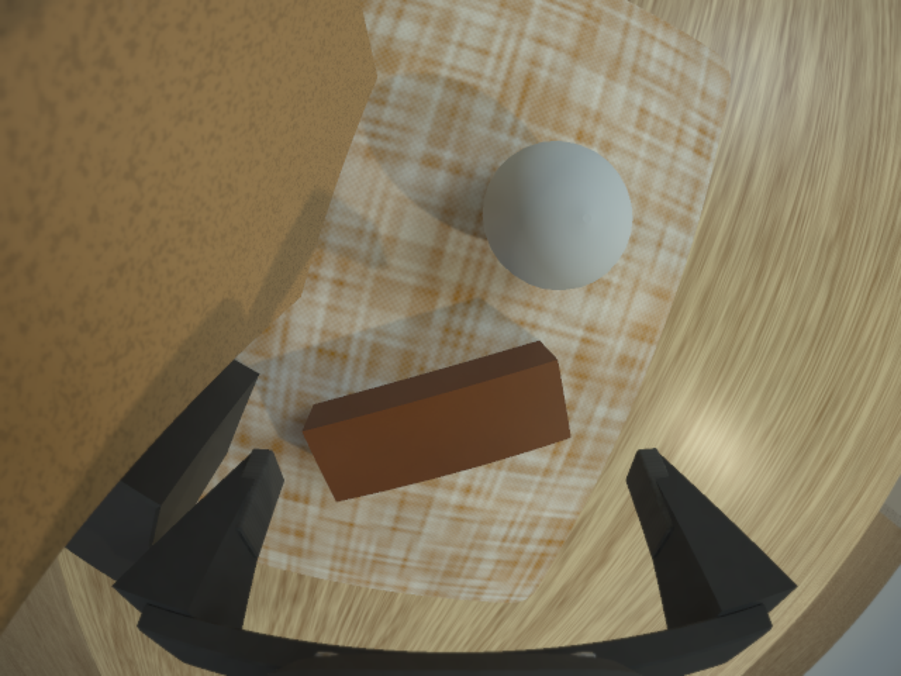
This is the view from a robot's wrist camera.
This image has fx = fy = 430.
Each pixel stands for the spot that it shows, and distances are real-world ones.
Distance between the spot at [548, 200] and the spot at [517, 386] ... 2.3 inches
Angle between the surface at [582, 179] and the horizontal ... 26°
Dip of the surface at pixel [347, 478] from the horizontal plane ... 0°
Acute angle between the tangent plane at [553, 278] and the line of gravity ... 36°
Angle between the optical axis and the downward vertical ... 18°
